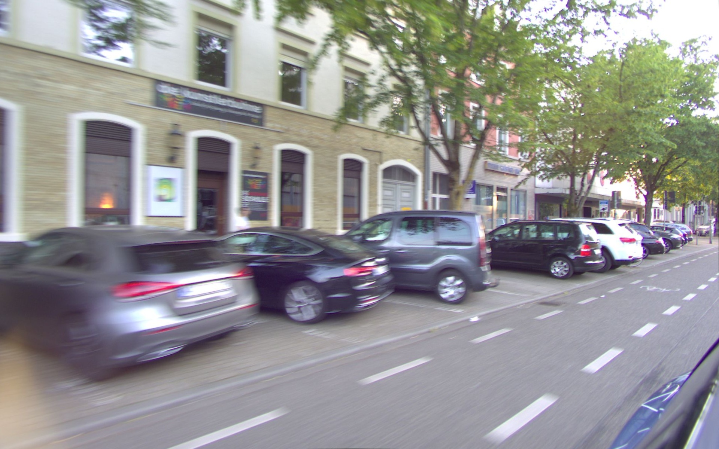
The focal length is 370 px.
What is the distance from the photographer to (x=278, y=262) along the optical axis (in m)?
5.79

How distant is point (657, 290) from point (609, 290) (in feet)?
3.39

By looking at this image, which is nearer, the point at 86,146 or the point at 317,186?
the point at 86,146

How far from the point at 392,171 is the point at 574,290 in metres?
7.88

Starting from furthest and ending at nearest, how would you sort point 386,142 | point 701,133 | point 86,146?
point 701,133, point 386,142, point 86,146

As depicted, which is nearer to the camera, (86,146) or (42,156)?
(42,156)

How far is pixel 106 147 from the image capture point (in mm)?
8666

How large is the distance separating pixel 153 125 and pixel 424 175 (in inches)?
411

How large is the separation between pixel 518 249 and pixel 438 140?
486 cm

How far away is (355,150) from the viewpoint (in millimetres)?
13448

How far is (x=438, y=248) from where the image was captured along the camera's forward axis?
7286 millimetres

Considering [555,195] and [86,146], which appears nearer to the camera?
[86,146]

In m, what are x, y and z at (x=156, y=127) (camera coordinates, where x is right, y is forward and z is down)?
(-4.90, 9.19, -2.21)

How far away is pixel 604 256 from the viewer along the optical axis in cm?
1104

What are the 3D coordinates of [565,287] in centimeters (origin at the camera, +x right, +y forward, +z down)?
(520, 918, 159)

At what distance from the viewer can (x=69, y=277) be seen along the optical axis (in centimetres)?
383

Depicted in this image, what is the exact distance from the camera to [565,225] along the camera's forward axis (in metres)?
10.8

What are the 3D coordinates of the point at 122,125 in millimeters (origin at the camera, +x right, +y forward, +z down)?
(-5513, 8835, -2166)

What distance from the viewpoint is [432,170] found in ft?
53.3

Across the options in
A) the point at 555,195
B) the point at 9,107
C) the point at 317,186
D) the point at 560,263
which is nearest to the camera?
the point at 9,107

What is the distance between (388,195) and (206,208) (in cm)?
672

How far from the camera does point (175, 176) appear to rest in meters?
9.49

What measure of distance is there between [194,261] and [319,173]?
872 cm
